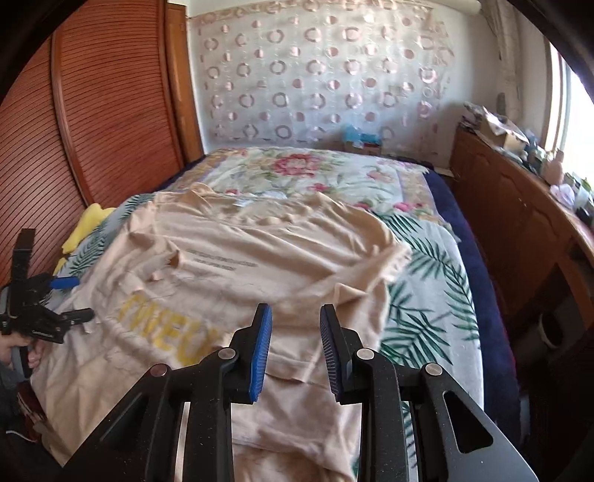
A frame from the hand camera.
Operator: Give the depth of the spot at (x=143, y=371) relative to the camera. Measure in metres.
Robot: 0.155 m.
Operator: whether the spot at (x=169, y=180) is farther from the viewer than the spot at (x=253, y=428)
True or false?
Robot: True.
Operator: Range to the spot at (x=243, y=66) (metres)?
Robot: 1.443 m.
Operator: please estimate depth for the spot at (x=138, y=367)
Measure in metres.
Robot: 0.157 m.
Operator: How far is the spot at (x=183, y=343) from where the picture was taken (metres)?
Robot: 0.184 m.
